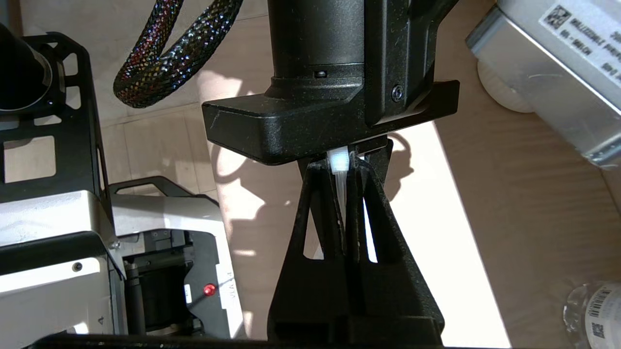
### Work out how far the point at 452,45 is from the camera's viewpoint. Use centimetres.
32.5

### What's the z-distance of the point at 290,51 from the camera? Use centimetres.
12.0

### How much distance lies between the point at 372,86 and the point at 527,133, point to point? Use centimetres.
27.4

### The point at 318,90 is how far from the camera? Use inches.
4.6

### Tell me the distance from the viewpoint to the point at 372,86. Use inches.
4.4

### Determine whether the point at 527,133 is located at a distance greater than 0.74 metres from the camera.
No.

